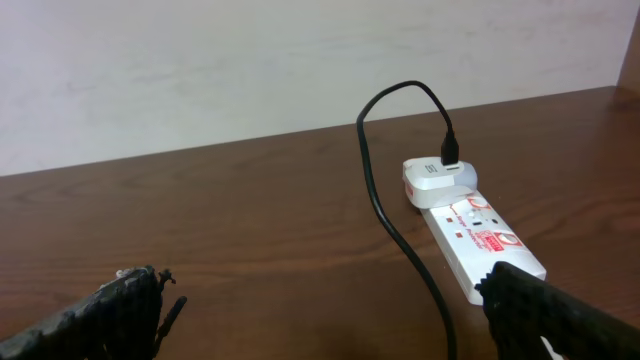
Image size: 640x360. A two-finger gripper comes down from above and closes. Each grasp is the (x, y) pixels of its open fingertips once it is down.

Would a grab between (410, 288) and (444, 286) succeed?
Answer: Yes

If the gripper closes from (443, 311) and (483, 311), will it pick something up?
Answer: No

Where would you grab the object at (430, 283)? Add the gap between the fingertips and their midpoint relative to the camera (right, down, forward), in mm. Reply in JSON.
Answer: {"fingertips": [[408, 285], [449, 291]], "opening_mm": 34, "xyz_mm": [97, 95, 280]}

